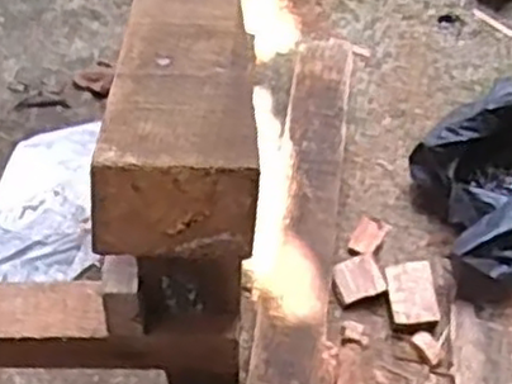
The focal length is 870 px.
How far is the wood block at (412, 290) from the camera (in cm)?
79.4
